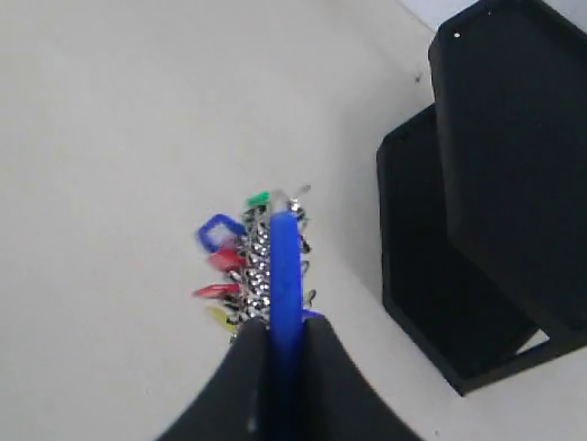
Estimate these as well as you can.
Operator: Camera distance of the spot at pixel (89, 203)? Answer in mm. Leave out the unit.
Robot: 534
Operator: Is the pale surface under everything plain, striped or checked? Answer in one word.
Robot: Plain
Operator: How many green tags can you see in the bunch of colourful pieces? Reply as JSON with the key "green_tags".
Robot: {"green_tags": 1}
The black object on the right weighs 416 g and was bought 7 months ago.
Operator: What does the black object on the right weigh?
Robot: It weighs 416 g.
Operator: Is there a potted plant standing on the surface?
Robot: No, there's no plant.
